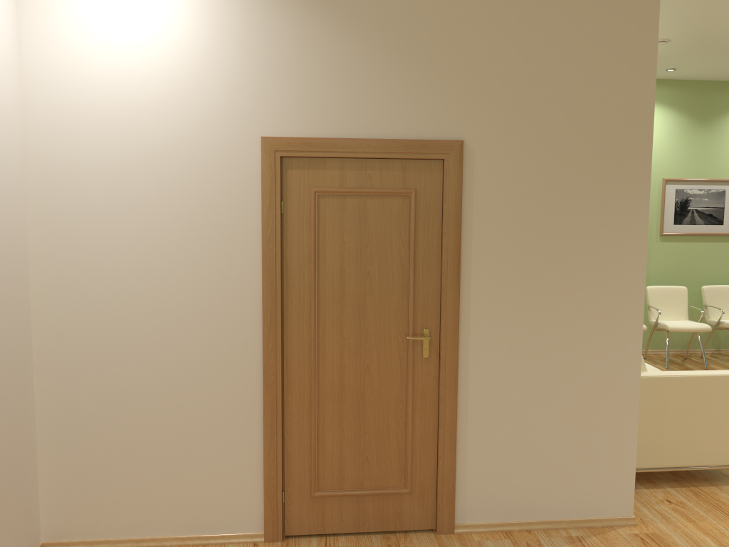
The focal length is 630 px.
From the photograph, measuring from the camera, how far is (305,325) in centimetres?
328

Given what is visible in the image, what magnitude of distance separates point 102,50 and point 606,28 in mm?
2535

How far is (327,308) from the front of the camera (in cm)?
329

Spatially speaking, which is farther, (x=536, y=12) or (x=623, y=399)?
(x=623, y=399)

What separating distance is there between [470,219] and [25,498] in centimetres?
260

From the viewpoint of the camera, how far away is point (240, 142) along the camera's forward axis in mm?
3150

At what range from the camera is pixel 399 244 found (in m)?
3.29

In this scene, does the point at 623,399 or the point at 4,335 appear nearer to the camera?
the point at 4,335

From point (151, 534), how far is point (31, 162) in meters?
1.98

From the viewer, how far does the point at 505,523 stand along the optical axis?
3.49 meters

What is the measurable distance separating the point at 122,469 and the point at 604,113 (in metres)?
3.12

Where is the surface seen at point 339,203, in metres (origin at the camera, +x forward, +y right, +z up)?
(3.24, -0.13, 0.36)

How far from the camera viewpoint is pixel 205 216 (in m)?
3.17

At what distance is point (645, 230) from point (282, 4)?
2225 millimetres

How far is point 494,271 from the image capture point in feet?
11.0

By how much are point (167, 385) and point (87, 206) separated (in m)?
0.98

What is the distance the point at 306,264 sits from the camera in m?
3.25

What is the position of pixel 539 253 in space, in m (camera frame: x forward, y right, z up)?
(3.36, 0.93, 0.11)

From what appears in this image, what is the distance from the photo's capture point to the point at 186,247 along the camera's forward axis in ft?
10.4

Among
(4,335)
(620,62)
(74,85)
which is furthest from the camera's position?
(620,62)

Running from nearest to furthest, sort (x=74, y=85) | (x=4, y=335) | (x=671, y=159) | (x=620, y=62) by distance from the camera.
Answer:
(x=4, y=335) < (x=74, y=85) < (x=620, y=62) < (x=671, y=159)

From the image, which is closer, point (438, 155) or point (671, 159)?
point (438, 155)

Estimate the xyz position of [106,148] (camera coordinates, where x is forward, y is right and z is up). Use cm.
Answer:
(309, -126, 61)
